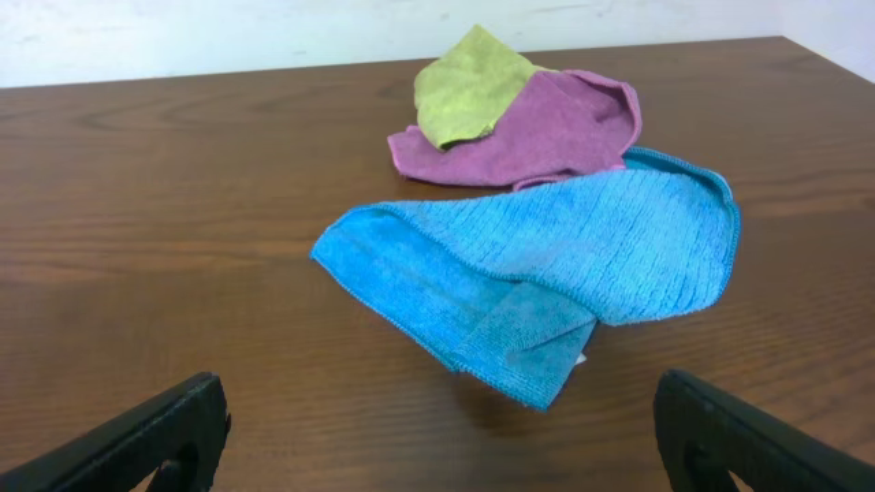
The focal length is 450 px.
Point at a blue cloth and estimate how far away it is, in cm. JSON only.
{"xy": [494, 274], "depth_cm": 28.9}
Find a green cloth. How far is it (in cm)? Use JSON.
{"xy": [469, 84], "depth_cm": 43.2}
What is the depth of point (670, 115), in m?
0.45
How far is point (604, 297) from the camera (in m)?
0.26
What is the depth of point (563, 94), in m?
0.36
